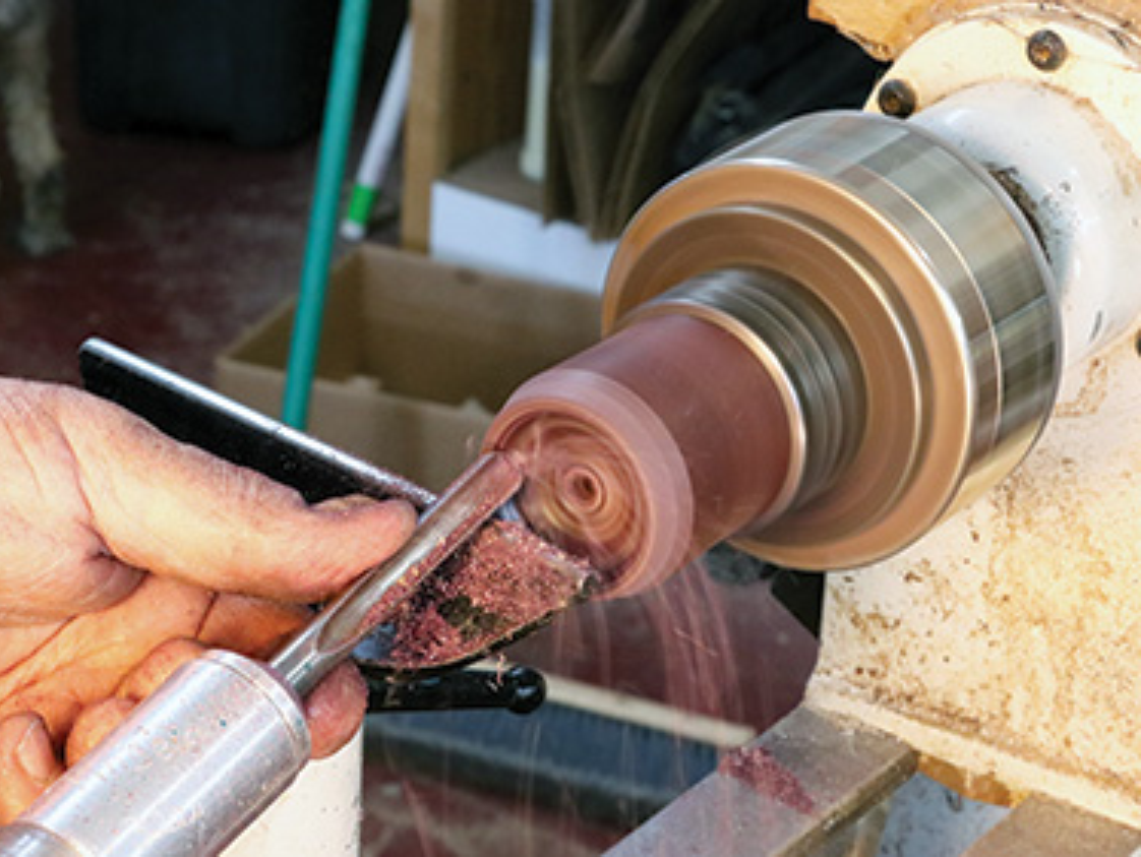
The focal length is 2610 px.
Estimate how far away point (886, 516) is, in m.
0.882
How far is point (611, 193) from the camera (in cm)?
199.1
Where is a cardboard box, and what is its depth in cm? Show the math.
Location: (413, 358)
Endpoints: (221, 388), (596, 327)
Size in the image = √((596 − 221)² + (388 − 327)²) = 380 px
Actual size ≈ 30.0 cm
Depth = focal length × actual size ÷ size in the image = 2610 × 30.0 ÷ 380 = 206.1 cm
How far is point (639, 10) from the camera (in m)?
1.885
